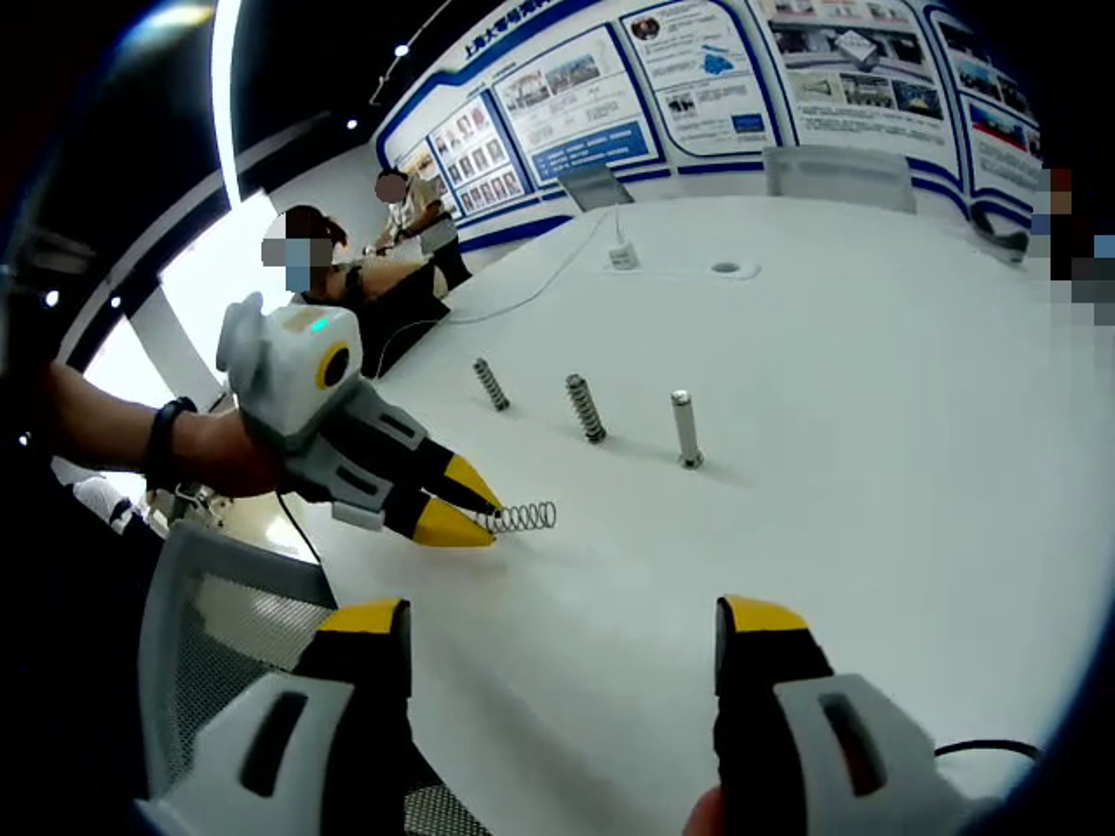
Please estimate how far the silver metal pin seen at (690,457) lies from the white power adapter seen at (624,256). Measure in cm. 40.9 centimeters
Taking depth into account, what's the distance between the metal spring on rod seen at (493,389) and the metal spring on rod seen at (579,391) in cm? 12.6 centimeters
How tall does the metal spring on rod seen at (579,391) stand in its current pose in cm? 5.6 centimeters
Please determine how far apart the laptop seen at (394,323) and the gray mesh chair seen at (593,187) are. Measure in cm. 170.3 centimeters
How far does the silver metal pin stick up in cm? 5.7 centimeters
